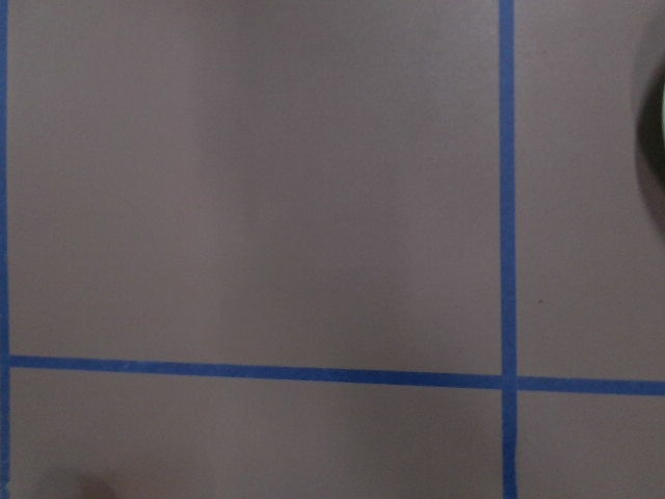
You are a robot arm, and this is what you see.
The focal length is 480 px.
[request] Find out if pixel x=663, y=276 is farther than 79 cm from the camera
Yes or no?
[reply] no
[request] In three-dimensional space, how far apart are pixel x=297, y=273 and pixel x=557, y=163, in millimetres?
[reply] 198 mm
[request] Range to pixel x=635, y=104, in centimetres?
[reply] 32.0 cm
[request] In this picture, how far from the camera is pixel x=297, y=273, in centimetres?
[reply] 35.5 cm
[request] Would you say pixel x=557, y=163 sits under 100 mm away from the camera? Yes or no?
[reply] no
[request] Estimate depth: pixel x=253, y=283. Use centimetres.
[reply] 36.1 cm
